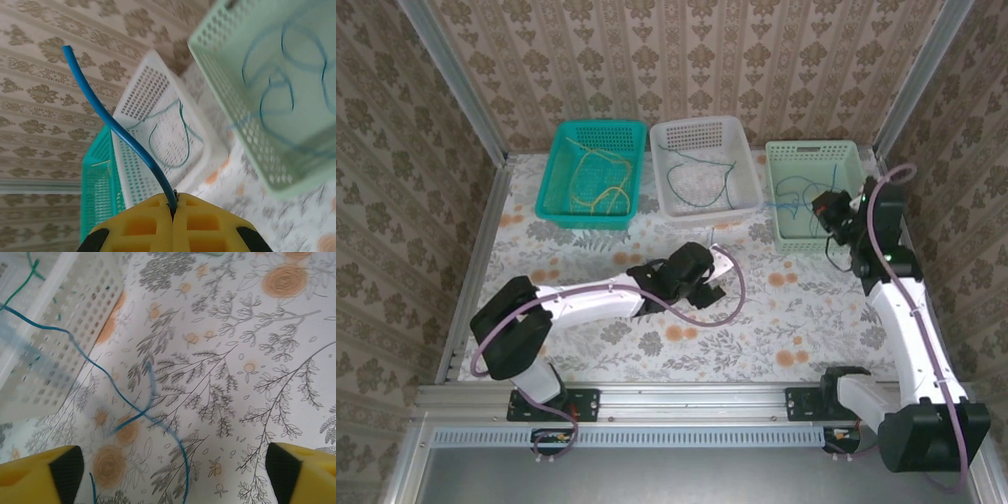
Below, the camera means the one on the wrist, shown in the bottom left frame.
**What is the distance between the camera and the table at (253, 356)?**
Approximately 19.2 centimetres.

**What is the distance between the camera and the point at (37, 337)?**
Approximately 17.4 centimetres.

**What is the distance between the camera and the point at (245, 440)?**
Approximately 17.4 centimetres.

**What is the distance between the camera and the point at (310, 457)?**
Approximately 7.4 centimetres.

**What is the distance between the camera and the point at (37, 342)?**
Approximately 17.8 centimetres.

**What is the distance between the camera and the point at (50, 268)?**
Approximately 34.0 centimetres.

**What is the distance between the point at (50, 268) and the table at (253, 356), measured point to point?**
Approximately 35.2 centimetres.

